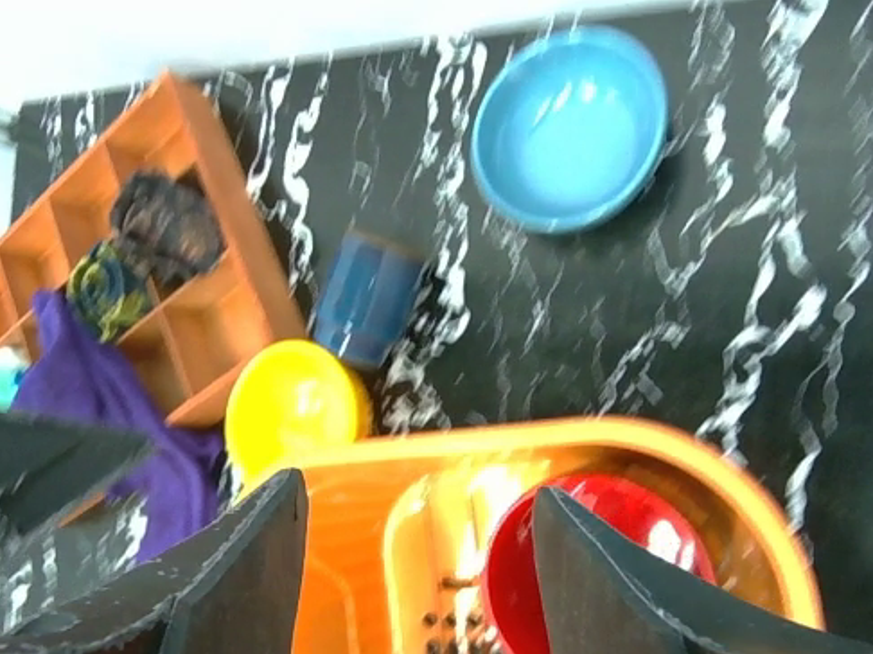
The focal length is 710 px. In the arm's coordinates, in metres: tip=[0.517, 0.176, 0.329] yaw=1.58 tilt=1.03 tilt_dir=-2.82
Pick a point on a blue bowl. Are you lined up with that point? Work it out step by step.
Blue bowl: pixel (570, 128)
Where the gripper would land if it went straight down: (608, 480)
Gap right in the picture ≈ -0.043 m
Gap up in the picture ≈ 0.220 m
Picture right, in the arm's axes = (cos(yaw), sin(yaw)) = (cos(1.58), sin(1.58)) = (-0.009, 1.000)
Picture up, in the arm's axes = (-sin(yaw), cos(yaw)) = (-1.000, -0.009)
Move = gap right × picture right + gap up × picture up = -0.043 × (-0.009, 1.000) + 0.220 × (-1.000, -0.009) = (-0.220, -0.045) m
Target = tip + move = (0.517, 0.176) + (-0.220, -0.045) = (0.297, 0.131) m
Length of the move = √((-0.220)² + (-0.045)²) = 0.225 m
Lined up (within 0.02 m)? 0.225 ≥ 0.02, so no
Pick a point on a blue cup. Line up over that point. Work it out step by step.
Blue cup: pixel (367, 300)
Where the gripper would land if it went straight down: (608, 480)
Gap right in the picture ≈ -0.168 m
Gap up in the picture ≈ 0.115 m
Picture right, in the arm's axes = (cos(yaw), sin(yaw)) = (cos(1.58), sin(1.58)) = (-0.009, 1.000)
Picture up, in the arm's axes = (-sin(yaw), cos(yaw)) = (-1.000, -0.009)
Move = gap right × picture right + gap up × picture up = -0.168 × (-0.009, 1.000) + 0.115 × (-1.000, -0.009) = (-0.113, -0.169) m
Target = tip + move = (0.517, 0.176) + (-0.113, -0.169) = (0.404, 0.007) m
Length of the move = √((-0.113)² + (-0.169)²) = 0.203 m
Lined up before the move (within 0.02 m)? 0.203 ≥ 0.02, so no
